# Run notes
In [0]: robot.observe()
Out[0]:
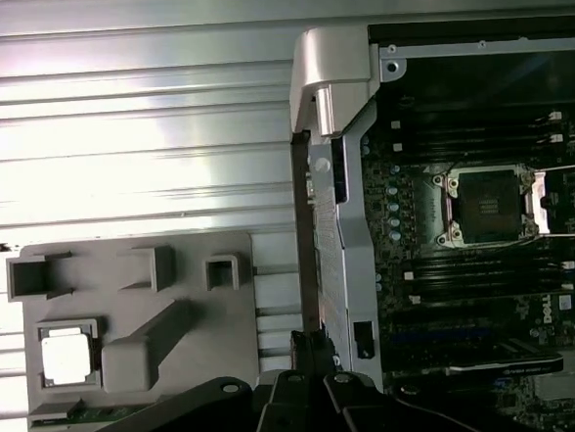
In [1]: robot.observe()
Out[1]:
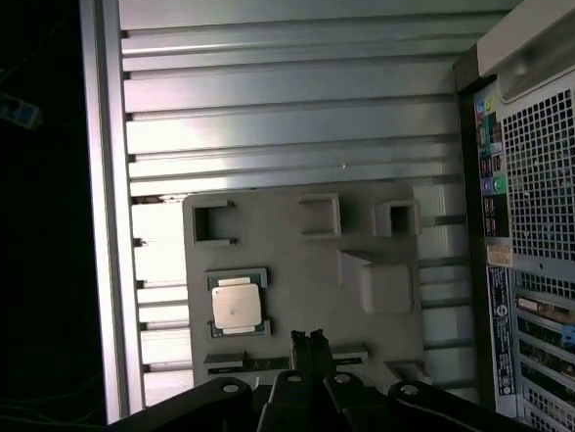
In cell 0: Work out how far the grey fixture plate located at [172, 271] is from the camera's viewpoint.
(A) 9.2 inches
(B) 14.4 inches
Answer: B
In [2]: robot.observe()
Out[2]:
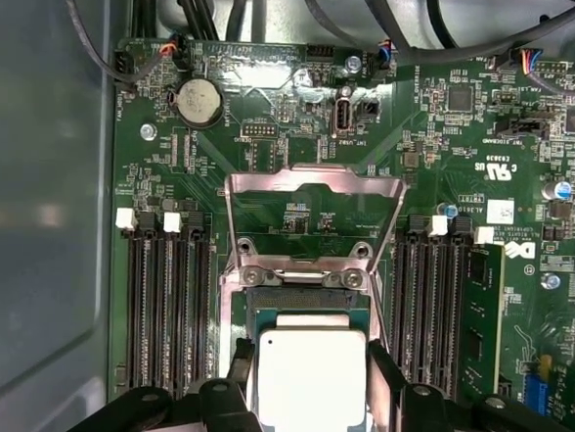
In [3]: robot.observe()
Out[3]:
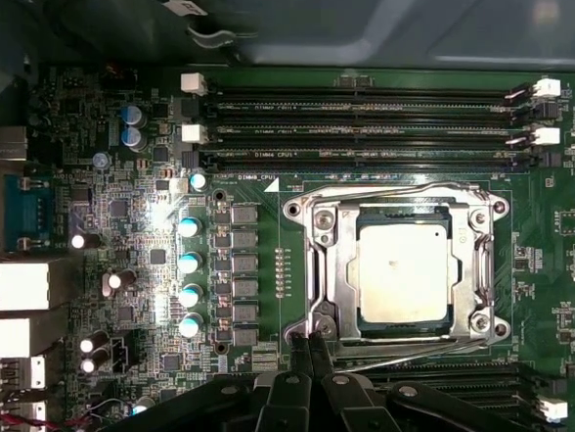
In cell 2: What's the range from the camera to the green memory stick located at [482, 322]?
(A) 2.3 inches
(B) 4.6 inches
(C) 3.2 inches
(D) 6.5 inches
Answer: D
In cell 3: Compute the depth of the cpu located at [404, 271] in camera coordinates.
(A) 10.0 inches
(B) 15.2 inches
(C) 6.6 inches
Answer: C
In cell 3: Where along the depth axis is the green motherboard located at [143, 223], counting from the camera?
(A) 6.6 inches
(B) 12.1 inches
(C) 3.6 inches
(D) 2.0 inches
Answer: A
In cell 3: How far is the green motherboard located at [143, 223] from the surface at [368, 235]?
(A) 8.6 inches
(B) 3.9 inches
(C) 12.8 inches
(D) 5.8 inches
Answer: B
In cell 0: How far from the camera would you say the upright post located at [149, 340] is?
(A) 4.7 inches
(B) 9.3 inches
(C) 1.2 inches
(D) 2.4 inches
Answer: B
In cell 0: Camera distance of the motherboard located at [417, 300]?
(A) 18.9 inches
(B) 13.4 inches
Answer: B
